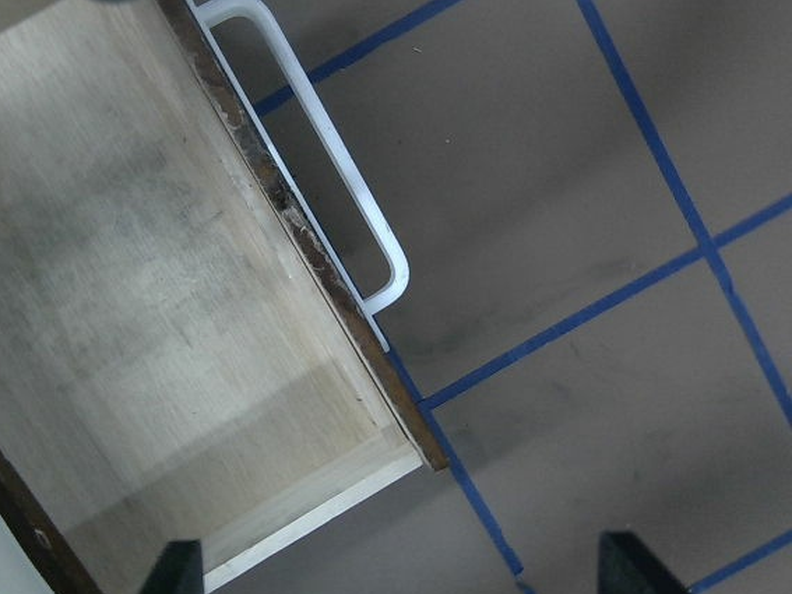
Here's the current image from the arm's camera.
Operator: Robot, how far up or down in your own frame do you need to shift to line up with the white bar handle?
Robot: up 18.9 cm
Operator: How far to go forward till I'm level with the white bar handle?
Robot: 16.1 cm
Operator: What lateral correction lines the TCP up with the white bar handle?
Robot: left 6.5 cm
